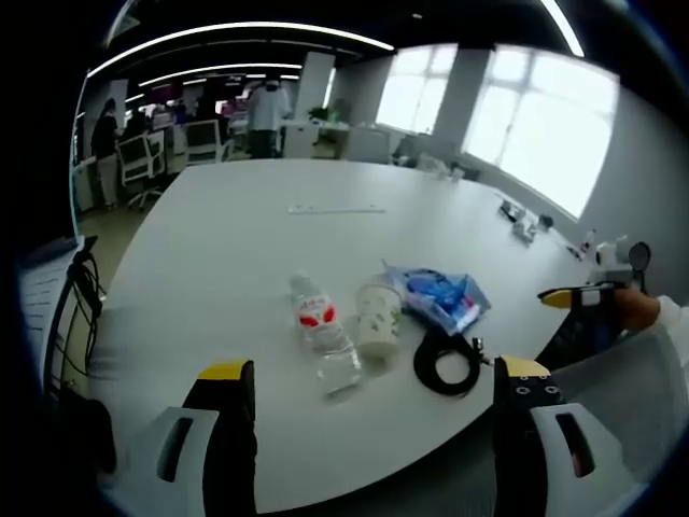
The spot at (420, 324) is at a depth of 0.36 metres.
The actual distance between the spot at (331, 87) and the spot at (331, 380) is close to 6.72 metres.
distance from the spot at (420, 324) to the spot at (360, 92) is roughly 6.01 metres
From where the picture was taken, the spot at (331, 380) is about 0.25 metres away.
Of the spot at (356, 218) and the spot at (463, 212), nearest the camera position is the spot at (356, 218).
In this photo, of the spot at (360, 92) and the spot at (434, 82), the one closer to the camera is the spot at (434, 82).
The distance between the lens and the spot at (331, 87) is 4.76 metres.
